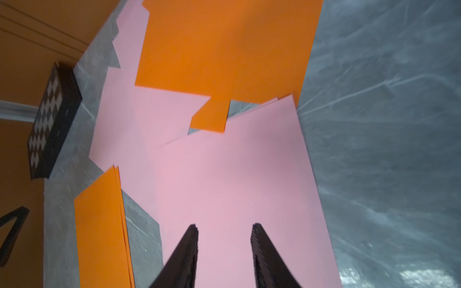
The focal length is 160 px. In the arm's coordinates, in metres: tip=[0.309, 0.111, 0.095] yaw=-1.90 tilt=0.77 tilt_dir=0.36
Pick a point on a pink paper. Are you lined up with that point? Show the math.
Pink paper: pixel (234, 179)
Spot straight below the gripper: (270, 200)
Offset right in the picture ≈ -0.042 m
Offset up in the picture ≈ 0.018 m
Picture right, in the arm's axes = (cos(yaw), sin(yaw)) = (cos(-1.90), sin(-1.90)) = (-0.323, -0.946)
Picture up, in the arm's axes = (-sin(yaw), cos(yaw)) = (0.946, -0.323)
Move = offset right · picture right + offset up · picture up = -0.042 · (-0.323, -0.946) + 0.018 · (0.946, -0.323) = (0.031, 0.034) m
New position = tip + move = (0.309, 0.111) + (0.031, 0.034) = (0.340, 0.145) m
Distance to move = √(0.031² + 0.034²) = 0.046 m
Lined up (within 0.02 m)? 0.046 ≥ 0.02, so no
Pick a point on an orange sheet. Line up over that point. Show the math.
Orange sheet: pixel (226, 50)
Spot straight below the gripper: (270, 200)
Offset right in the picture ≈ -0.054 m
Offset up in the picture ≈ 0.174 m
Picture right, in the arm's axes = (cos(yaw), sin(yaw)) = (cos(-1.90), sin(-1.90)) = (-0.323, -0.946)
Picture up, in the arm's axes = (-sin(yaw), cos(yaw)) = (0.946, -0.323)
Move = offset right · picture right + offset up · picture up = -0.054 · (-0.323, -0.946) + 0.174 · (0.946, -0.323) = (0.182, -0.005) m
New position = tip + move = (0.309, 0.111) + (0.182, -0.005) = (0.491, 0.106) m
Distance to move = √(0.182² + (-0.005)²) = 0.182 m
Lined up before moving (within 0.02 m)? 0.182 ≥ 0.02, so no
